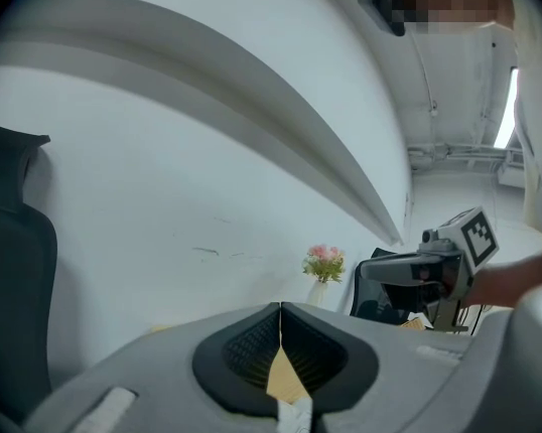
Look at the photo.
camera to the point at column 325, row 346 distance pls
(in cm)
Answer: 5.4cm from the camera.
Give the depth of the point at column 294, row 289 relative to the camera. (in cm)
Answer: The camera is 66.7cm from the point at column 294, row 289.
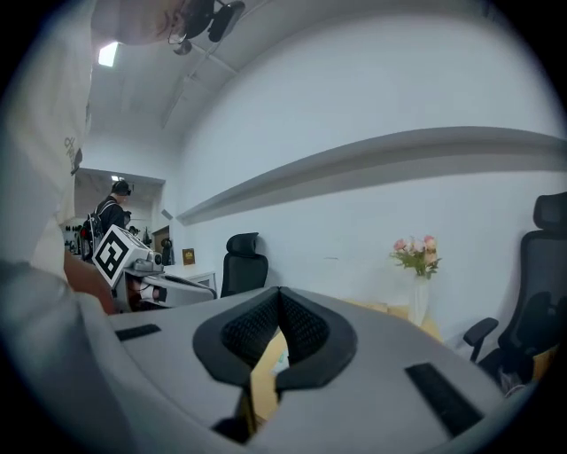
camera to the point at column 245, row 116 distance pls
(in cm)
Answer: 90.4cm from the camera.
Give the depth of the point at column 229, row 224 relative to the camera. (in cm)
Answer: The camera is 120.4cm from the point at column 229, row 224.
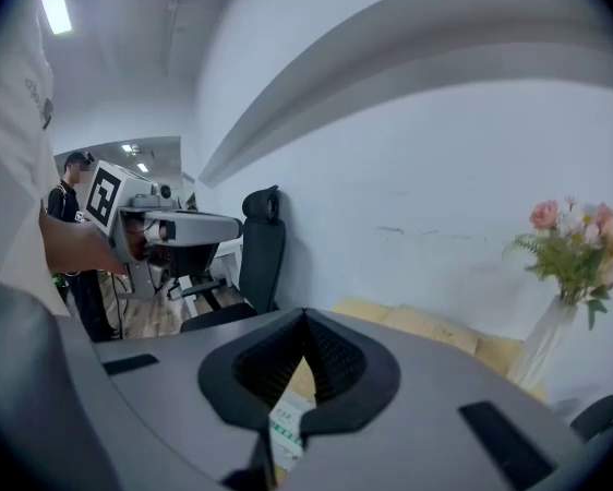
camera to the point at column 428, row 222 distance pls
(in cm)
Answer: 34.9cm from the camera.
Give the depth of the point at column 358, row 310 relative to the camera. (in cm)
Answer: The camera is 50.9cm from the point at column 358, row 310.
